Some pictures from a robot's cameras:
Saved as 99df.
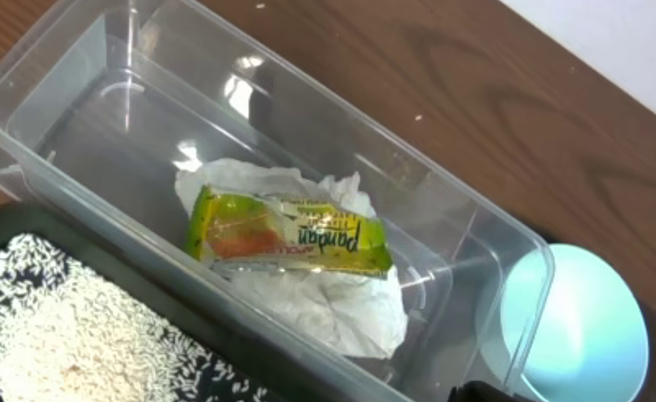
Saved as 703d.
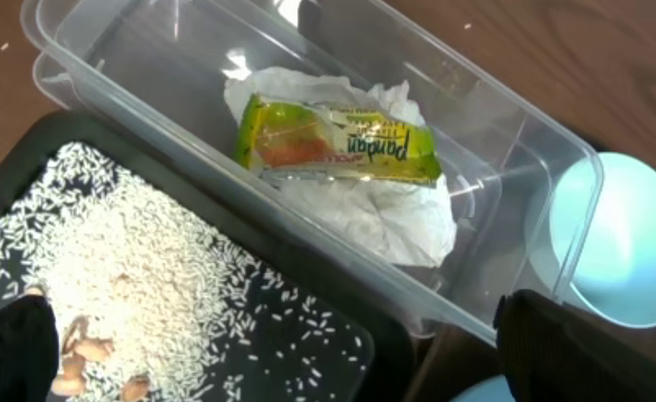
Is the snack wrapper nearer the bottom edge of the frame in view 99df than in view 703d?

yes

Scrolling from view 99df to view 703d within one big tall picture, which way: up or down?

down

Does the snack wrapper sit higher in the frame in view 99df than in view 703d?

no

